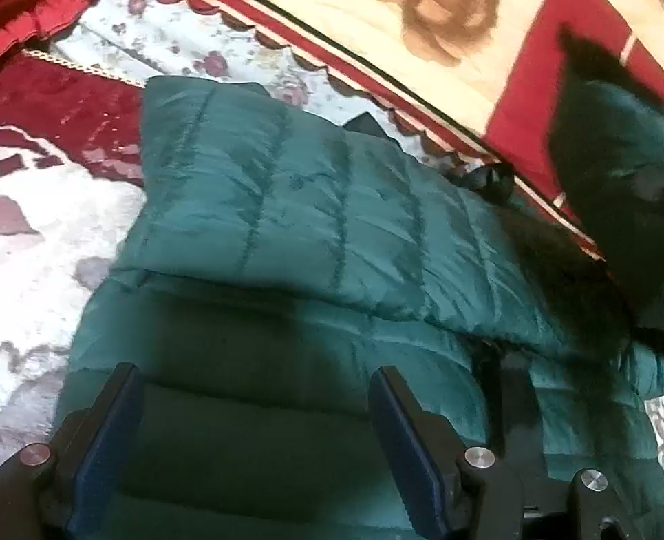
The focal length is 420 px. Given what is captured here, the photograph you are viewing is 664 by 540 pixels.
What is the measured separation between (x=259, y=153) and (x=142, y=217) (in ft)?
0.251

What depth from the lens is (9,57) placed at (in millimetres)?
259

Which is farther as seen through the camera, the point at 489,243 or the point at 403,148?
the point at 403,148

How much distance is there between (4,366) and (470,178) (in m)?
0.405

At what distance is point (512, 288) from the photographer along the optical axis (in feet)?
0.841

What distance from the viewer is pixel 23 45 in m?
0.266

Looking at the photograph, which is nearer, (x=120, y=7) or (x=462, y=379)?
(x=462, y=379)

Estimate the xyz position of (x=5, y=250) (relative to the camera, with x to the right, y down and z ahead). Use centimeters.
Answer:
(-18.0, -1.2, 18.6)

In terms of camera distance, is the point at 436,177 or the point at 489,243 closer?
the point at 489,243

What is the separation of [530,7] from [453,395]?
1.290 ft

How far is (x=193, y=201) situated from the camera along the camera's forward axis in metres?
0.197

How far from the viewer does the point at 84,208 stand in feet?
0.733

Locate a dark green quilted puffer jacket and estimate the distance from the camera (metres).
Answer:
(302, 248), 0.204 metres

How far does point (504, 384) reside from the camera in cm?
22.5

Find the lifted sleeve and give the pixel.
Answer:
(612, 166)

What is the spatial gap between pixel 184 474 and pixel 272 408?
0.045 metres

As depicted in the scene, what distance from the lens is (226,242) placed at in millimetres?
194

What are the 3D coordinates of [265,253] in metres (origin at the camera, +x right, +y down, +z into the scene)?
(-0.031, -0.008, 0.197)

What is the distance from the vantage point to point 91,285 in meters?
0.185
